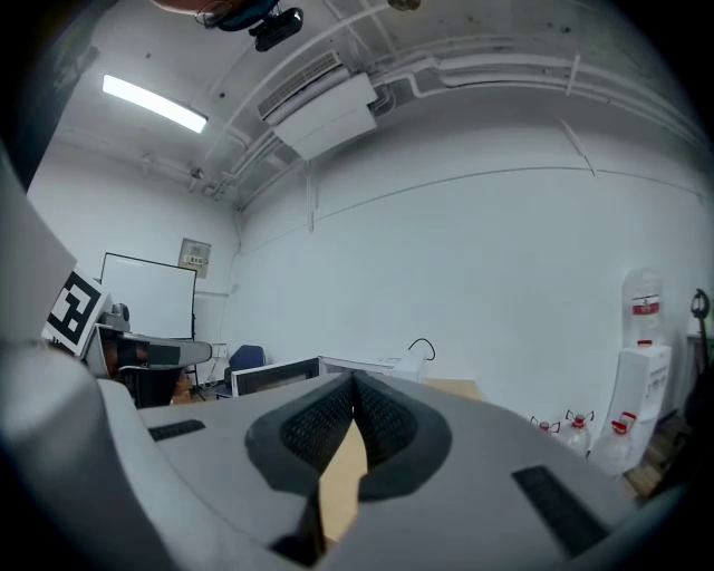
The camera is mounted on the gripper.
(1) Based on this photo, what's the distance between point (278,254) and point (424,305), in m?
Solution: ~1.59 m.
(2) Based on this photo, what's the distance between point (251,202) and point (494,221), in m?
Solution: ~3.10 m.
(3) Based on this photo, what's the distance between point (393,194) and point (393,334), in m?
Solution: ~1.04 m.
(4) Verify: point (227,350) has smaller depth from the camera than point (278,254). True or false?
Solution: False.
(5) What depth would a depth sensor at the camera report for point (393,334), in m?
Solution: ~1.07 m.
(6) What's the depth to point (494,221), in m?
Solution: ~0.84 m.
